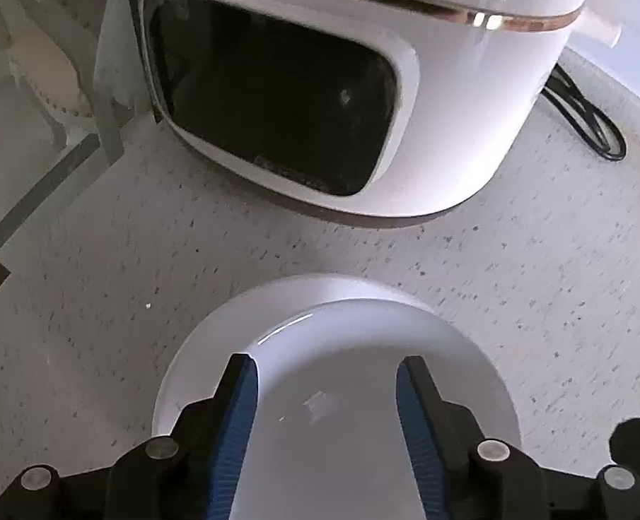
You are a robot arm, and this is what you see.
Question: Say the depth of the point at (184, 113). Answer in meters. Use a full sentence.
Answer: In this image, the depth of the point at (184, 113) is roughly 0.196 m.

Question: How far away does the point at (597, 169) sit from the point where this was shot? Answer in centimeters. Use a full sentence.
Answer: From the viewpoint of this photo, the point at (597, 169) is 31.8 cm away.

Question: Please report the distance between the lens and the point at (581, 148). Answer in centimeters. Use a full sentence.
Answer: The point at (581, 148) sits 32.5 cm from the camera.

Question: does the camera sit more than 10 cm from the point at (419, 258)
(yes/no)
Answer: Yes.

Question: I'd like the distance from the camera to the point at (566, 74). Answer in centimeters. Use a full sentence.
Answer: The camera is separated from the point at (566, 74) by 35.1 cm.

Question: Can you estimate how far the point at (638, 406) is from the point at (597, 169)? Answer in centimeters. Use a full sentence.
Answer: Between the point at (597, 169) and the point at (638, 406), the distance is 20.1 cm.

